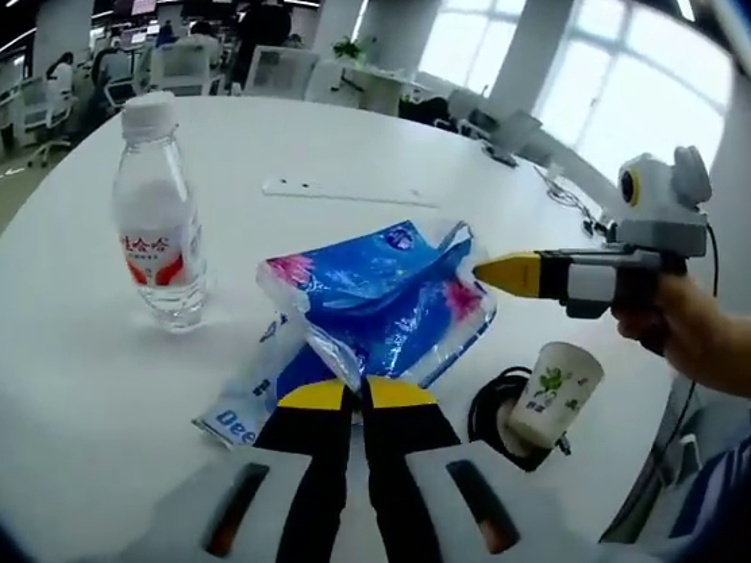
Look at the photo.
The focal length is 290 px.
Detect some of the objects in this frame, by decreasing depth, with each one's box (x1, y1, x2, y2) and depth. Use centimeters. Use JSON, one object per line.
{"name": "green potted plant", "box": [332, 36, 363, 62], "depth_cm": 279.3}
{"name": "white office chair", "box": [435, 88, 488, 139], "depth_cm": 239.3}
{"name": "white office chair", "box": [484, 109, 542, 167], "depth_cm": 169.3}
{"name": "white office chair", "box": [150, 43, 220, 96], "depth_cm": 162.4}
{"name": "white office chair", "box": [243, 46, 319, 100], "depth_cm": 148.0}
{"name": "white power strip", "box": [262, 177, 439, 208], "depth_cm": 39.8}
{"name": "black coiled cable", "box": [467, 366, 569, 471], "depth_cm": 22.6}
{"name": "white paper cup", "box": [508, 342, 604, 448], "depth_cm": 17.0}
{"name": "clear plastic water bottle", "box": [113, 92, 207, 331], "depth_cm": 12.7}

